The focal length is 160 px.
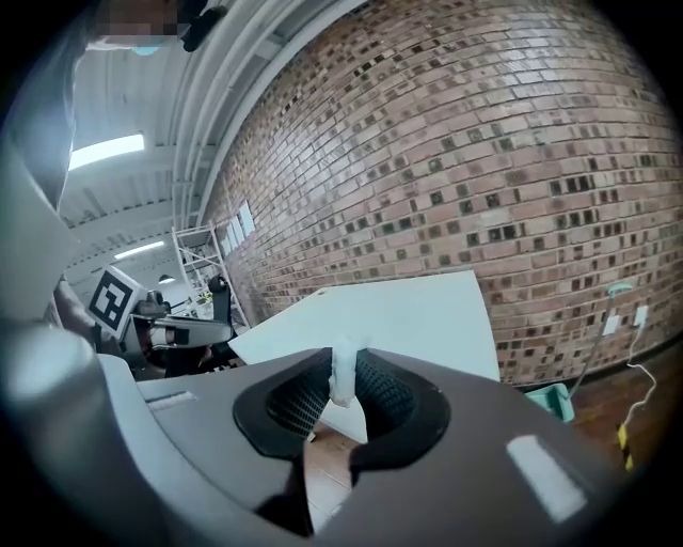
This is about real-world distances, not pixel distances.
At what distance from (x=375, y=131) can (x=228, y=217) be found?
6.146ft

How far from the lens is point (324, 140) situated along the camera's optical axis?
0.699 metres

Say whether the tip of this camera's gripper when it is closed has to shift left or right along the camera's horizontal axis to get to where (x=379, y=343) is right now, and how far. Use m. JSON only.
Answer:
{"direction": "right", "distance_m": 0.088}

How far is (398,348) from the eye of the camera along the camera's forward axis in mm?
289

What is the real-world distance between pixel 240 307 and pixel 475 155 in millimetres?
2926

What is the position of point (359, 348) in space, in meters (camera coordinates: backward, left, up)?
(-0.103, -0.012, -0.056)

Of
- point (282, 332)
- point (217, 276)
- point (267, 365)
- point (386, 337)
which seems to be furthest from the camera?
point (217, 276)

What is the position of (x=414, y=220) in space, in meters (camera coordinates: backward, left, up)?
(-0.592, -0.288, 0.186)

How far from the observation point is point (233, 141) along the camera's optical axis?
124.2 cm

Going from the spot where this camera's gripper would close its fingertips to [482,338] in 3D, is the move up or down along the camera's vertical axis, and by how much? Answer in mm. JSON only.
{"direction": "down", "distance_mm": 74}

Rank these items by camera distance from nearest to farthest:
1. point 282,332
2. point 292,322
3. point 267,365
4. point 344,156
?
point 267,365
point 282,332
point 292,322
point 344,156

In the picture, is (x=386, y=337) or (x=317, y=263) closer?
(x=386, y=337)

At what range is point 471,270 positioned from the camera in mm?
498

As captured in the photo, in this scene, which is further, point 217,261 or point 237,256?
point 217,261

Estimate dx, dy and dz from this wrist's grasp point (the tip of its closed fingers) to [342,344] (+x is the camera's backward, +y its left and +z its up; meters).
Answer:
(-0.001, -0.007, -0.002)

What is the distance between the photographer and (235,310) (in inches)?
87.45

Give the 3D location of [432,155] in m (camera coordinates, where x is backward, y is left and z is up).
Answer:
(-0.475, -0.335, 0.414)

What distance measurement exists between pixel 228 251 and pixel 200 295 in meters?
0.969

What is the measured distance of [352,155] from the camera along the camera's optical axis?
649 mm

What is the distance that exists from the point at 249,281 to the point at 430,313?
187.7 centimetres

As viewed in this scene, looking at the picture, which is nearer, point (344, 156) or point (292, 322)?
point (292, 322)

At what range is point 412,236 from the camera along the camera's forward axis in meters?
0.616

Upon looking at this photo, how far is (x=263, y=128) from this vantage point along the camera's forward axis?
93.7cm

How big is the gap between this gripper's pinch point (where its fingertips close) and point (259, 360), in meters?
0.403

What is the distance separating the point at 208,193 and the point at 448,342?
325.9 cm

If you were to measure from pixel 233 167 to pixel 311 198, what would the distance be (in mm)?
1272

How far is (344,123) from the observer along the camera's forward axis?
0.616 m
